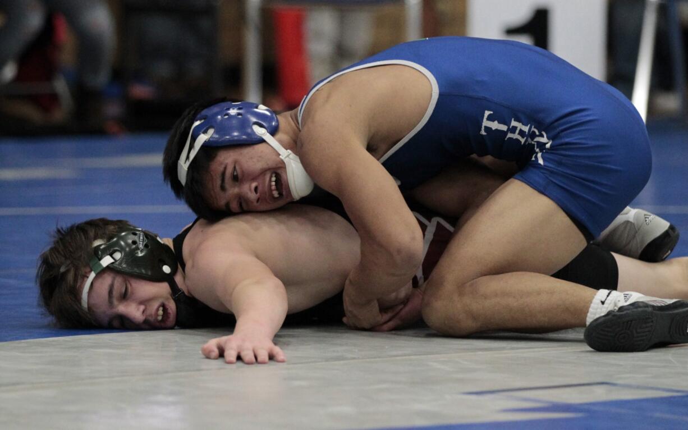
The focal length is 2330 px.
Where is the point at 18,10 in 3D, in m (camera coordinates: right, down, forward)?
(-2.25, -1.42, 16.09)

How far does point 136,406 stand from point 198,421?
222 mm

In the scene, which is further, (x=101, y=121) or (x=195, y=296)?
(x=101, y=121)

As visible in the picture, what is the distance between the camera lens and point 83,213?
29.7 feet

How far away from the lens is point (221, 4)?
21453mm

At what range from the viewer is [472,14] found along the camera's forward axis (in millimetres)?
14937

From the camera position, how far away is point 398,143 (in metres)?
4.93

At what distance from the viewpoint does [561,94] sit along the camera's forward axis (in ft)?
16.4

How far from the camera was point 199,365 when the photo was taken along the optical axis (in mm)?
4059

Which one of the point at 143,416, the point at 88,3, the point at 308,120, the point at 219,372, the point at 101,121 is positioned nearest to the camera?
the point at 143,416

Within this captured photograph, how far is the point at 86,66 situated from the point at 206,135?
12351 mm

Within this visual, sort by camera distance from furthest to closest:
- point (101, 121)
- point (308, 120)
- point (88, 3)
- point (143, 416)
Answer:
1. point (101, 121)
2. point (88, 3)
3. point (308, 120)
4. point (143, 416)

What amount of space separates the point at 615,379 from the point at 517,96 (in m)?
1.33

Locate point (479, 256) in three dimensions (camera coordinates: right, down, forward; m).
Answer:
(0.28, 0.08, 4.75)

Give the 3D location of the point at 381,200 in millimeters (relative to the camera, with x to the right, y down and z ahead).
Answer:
(70, -27, 4387)

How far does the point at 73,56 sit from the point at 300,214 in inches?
682

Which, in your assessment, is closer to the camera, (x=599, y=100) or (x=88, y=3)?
(x=599, y=100)

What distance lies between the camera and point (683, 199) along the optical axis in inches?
383

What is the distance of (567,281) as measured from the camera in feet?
15.6

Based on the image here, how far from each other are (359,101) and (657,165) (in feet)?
26.7

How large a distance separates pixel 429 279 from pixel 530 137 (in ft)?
1.24

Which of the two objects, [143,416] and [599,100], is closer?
[143,416]

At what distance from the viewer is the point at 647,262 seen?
5594mm
